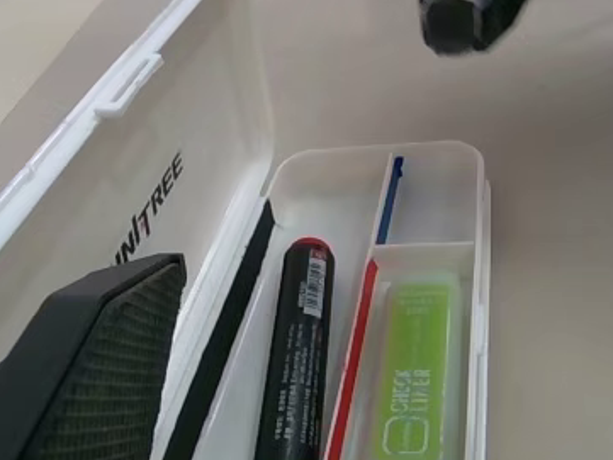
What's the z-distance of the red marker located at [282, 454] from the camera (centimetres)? Roughly 18 cm from the viewpoint.
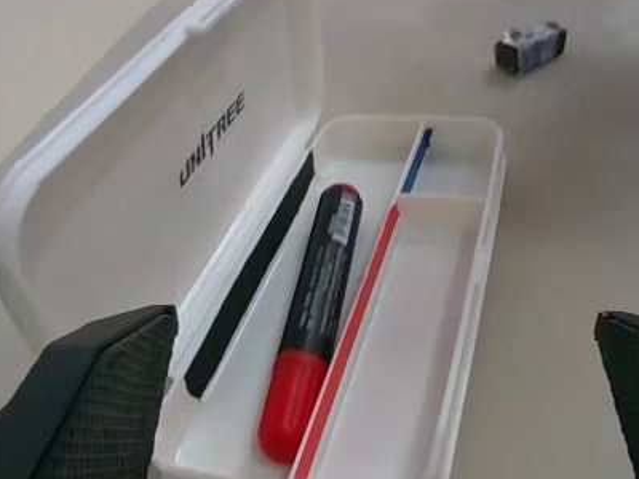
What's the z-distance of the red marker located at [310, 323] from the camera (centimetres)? Roughly 21 cm from the viewpoint.
